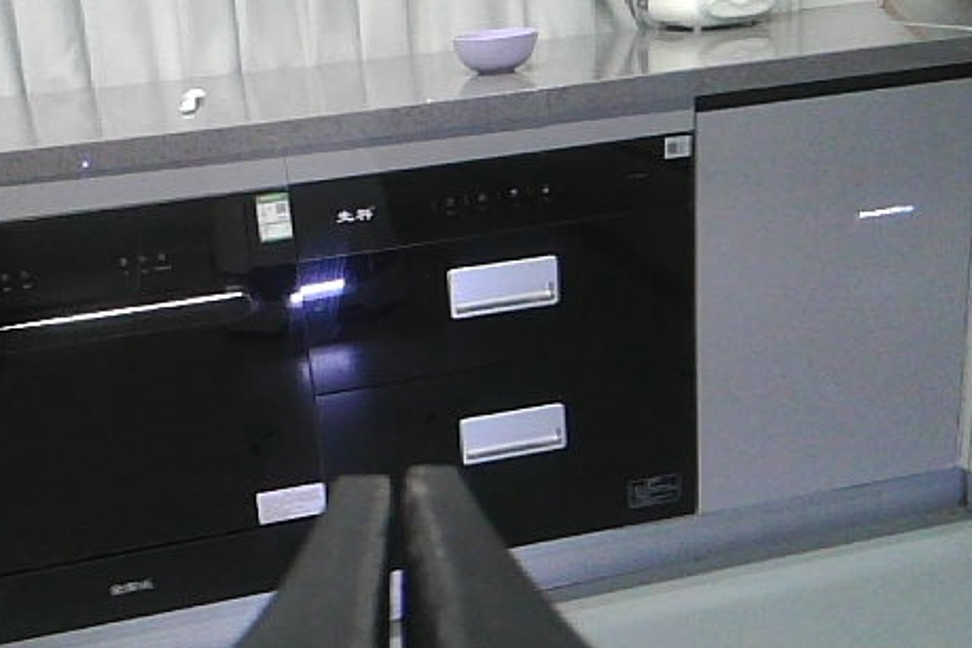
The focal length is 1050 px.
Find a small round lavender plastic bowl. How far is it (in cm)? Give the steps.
Pixel: (494, 51)
Endpoints: (456, 50), (530, 50)
Size in the image = 530 - 456 = 74 px
Physical size: about 11.1 cm
Depth = focal length * physical size / size in the image = 1050 * 11.1 / 74 = 157.5 cm
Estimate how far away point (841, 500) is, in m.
1.75
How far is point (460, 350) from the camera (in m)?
1.53
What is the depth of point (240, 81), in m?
1.82
